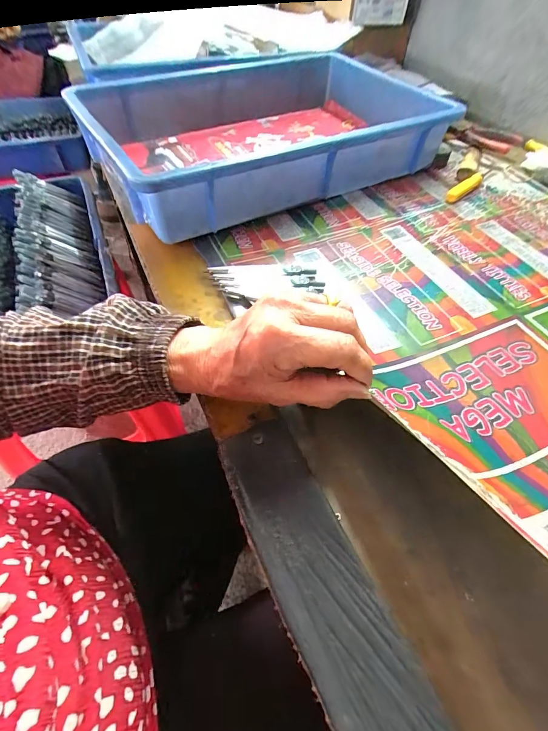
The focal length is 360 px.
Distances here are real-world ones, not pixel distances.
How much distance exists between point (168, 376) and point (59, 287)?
1.115 feet

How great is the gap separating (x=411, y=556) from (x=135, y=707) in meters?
0.205

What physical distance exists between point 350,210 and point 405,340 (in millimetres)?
209

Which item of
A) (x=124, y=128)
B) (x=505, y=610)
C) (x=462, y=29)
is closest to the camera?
(x=505, y=610)

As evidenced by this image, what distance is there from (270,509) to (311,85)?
0.657 m

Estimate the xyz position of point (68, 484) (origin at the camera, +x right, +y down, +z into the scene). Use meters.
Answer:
(-0.219, 0.127, 0.385)

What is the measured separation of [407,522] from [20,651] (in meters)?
0.226

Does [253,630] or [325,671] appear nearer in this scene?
[325,671]

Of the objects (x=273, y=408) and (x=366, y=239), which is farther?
(x=366, y=239)

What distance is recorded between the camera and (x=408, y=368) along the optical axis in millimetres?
299

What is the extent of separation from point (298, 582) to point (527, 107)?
72.0 cm

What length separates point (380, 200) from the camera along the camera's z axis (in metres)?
0.459

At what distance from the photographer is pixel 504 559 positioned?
0.215 metres

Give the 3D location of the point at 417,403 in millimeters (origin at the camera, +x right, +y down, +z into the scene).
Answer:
(107, 28, 268)

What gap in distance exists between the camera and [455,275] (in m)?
0.377

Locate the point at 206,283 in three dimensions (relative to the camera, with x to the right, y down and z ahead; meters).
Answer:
(-0.066, -0.080, 0.352)

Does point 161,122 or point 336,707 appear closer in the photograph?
point 336,707

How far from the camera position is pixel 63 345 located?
10.39 inches

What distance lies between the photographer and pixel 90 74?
536mm

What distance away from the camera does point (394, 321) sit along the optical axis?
33.2cm

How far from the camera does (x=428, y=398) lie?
0.278 metres

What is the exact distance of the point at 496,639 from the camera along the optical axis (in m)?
0.191

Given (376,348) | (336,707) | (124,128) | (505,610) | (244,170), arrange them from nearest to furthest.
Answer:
(336,707), (505,610), (376,348), (244,170), (124,128)
